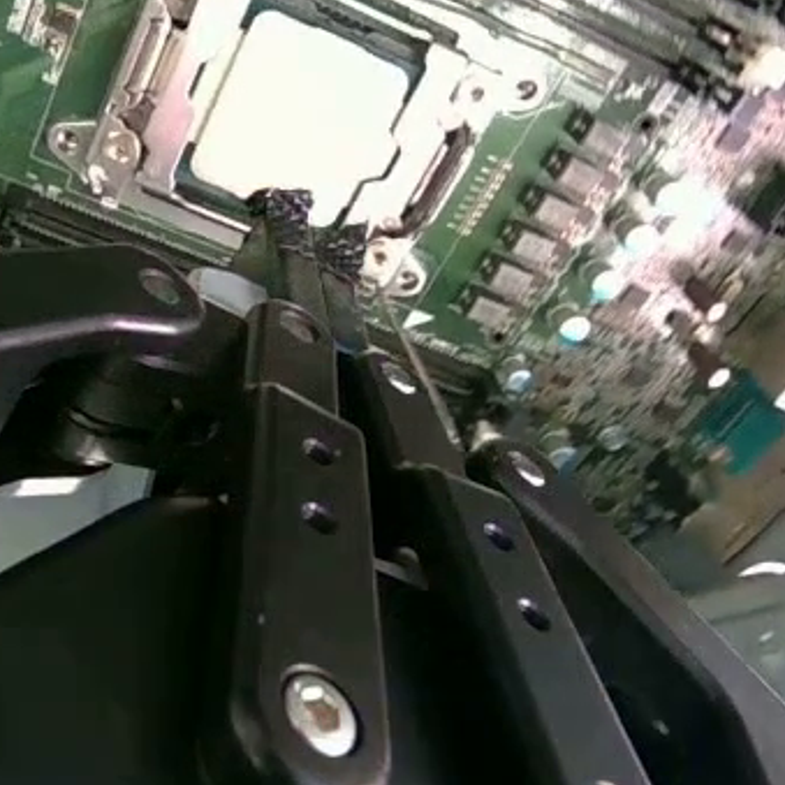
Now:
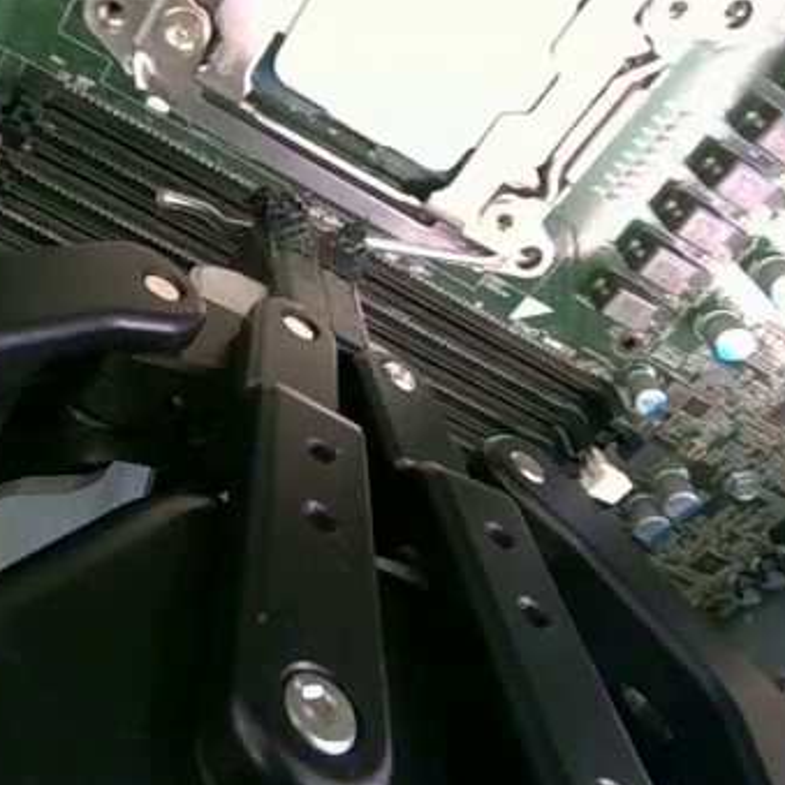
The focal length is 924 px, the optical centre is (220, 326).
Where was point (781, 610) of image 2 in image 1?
[663, 535]
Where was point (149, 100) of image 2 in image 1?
[103, 199]
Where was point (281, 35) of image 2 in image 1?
[192, 144]
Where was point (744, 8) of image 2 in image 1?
[530, 85]
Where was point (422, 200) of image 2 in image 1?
hidden
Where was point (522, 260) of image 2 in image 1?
[403, 283]
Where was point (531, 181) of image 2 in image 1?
[397, 225]
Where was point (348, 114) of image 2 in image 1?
hidden
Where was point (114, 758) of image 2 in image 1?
on the gripper
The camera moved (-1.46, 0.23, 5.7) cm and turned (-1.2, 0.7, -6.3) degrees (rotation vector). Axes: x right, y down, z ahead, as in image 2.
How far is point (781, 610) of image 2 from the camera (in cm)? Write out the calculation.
Match in image 1: (663, 535)
Lens distortion: too large to triangulate
Depth by eye ≈ 22.5 cm
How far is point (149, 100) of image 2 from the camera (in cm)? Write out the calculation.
Match in image 1: (103, 199)
Lens distortion: small
With the camera's turn undone = (103, 199) rotated by (1.2, -0.7, 6.3) degrees = (107, 166)
Shift in y = 166 - 100 = 66 px
Pixels from centre = 166 - 326 = -160 px
Depth = (focal length · move down - pixels from centre · move ahead) / shift = (924 · 0.23 - (-160) · 5.7) / 66 = (212.52 - (-912)) / 66 = 1124.52 / 66 = 17.0 cm
